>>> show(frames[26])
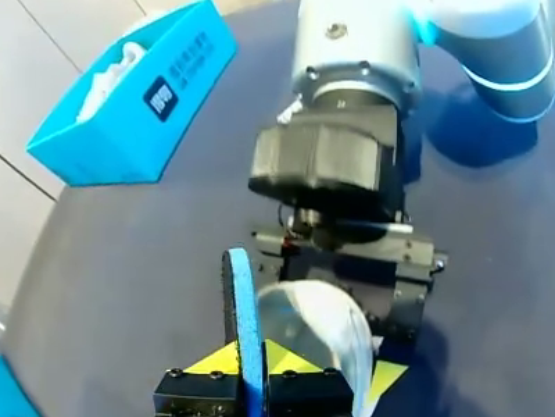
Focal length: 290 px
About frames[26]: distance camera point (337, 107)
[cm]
16.8 cm.
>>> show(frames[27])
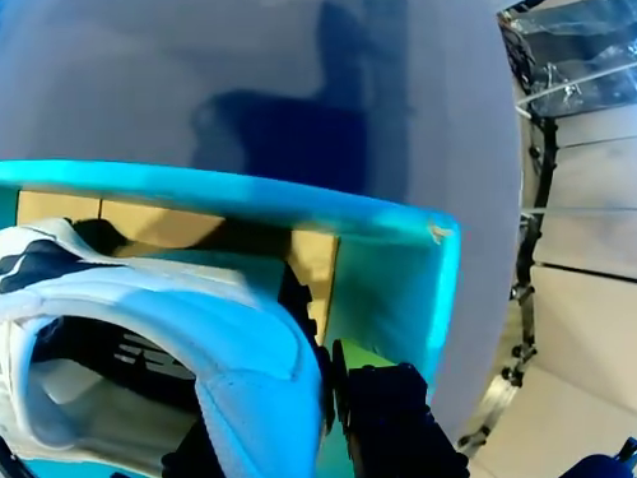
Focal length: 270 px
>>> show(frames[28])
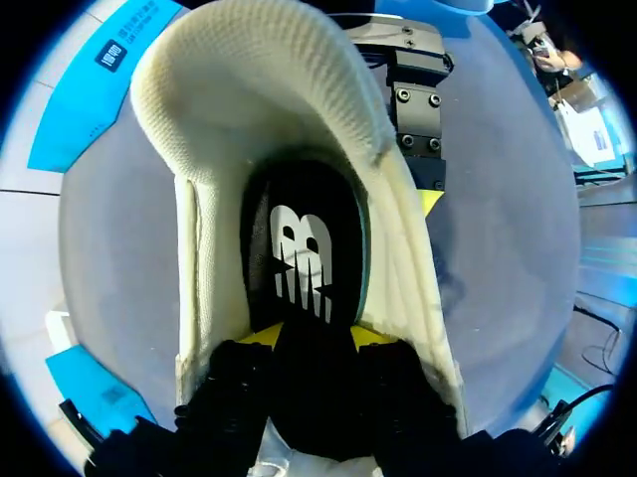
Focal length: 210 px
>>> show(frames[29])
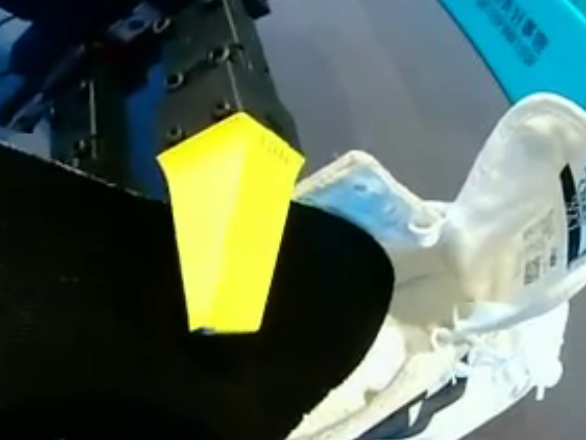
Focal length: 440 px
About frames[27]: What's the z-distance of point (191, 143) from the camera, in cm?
19.7 cm.
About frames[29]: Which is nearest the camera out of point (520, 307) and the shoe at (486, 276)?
Point (520, 307).
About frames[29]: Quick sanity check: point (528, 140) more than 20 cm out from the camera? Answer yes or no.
No.
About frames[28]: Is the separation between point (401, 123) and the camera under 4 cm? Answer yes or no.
No.
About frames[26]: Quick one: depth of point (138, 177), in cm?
39.6 cm.
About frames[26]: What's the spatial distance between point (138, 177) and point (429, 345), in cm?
41.3 cm.
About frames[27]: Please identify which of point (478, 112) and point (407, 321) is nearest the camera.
Point (407, 321).
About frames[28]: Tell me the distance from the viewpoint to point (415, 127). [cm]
6.7 cm.
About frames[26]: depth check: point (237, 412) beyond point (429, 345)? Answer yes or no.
No.
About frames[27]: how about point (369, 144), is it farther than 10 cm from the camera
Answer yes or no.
Yes.
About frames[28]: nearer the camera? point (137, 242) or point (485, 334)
Point (485, 334).
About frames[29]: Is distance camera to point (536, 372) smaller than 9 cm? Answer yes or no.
No.
